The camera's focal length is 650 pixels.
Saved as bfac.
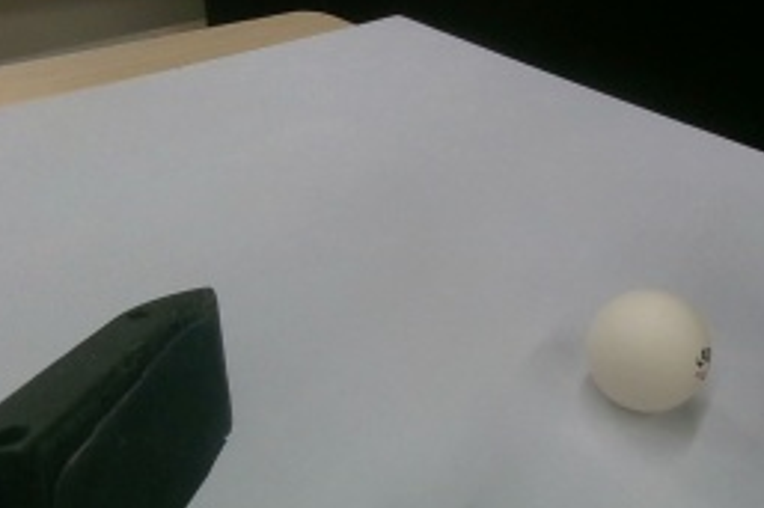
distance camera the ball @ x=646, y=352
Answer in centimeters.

Around 19.8 centimeters.

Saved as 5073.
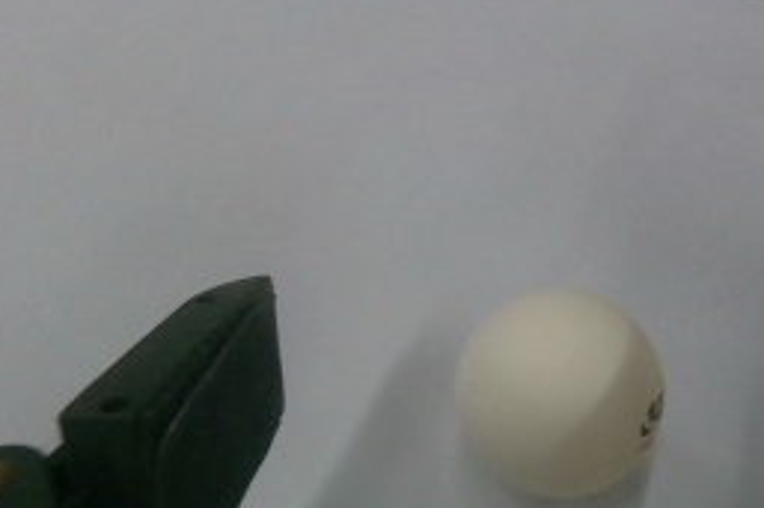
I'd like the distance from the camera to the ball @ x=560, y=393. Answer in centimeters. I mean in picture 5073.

Around 11.0 centimeters.

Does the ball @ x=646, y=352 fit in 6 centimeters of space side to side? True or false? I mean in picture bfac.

True.

